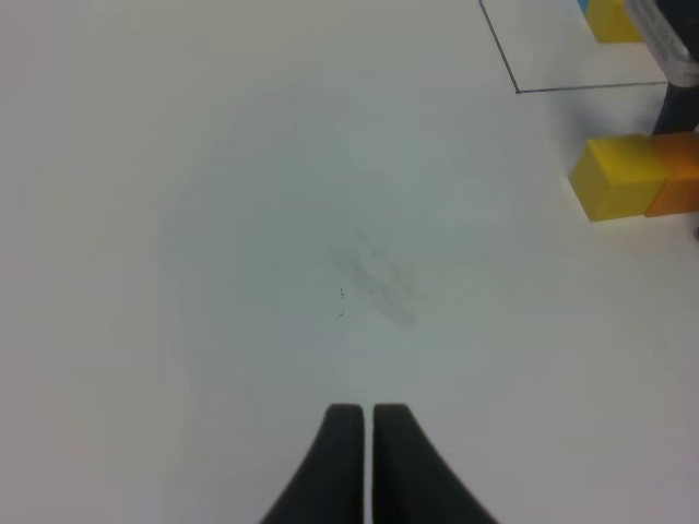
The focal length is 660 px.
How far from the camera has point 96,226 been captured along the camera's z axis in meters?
0.380

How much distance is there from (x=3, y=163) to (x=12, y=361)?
139 mm

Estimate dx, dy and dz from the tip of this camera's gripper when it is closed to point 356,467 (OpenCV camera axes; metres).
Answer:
(-0.003, -0.001, -0.029)

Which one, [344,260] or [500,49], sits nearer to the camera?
[344,260]

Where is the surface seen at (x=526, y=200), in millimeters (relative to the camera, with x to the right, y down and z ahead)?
(105, -40, 407)

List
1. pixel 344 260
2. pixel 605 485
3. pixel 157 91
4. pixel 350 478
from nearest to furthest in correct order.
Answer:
pixel 350 478
pixel 605 485
pixel 344 260
pixel 157 91

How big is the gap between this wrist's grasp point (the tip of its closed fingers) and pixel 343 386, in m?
0.208

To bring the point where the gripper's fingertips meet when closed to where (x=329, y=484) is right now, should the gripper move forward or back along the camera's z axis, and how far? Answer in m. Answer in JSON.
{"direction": "back", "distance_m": 0.035}

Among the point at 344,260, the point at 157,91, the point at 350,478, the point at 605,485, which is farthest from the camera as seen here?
the point at 157,91

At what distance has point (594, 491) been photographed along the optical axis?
307mm

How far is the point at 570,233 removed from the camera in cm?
39.4

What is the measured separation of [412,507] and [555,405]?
26.6 cm

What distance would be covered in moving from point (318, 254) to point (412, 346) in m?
0.077

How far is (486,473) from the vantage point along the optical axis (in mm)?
309

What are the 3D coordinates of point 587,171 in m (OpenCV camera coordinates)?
(0.139, -0.057, 0.401)

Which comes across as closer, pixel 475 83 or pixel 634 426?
pixel 634 426

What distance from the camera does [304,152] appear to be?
42.0cm

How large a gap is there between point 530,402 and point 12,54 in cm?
40.9

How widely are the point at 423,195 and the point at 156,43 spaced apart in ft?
0.747

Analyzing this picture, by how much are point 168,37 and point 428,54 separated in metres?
0.187

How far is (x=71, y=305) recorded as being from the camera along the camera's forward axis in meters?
0.349

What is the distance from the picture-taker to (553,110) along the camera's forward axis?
0.454 meters

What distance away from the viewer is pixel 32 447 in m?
0.306

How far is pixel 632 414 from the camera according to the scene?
0.330 metres

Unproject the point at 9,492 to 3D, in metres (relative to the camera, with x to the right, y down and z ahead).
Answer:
(-0.152, 0.100, 0.293)

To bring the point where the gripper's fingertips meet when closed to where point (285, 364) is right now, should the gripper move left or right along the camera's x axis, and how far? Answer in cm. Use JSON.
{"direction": "left", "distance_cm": 3.9}
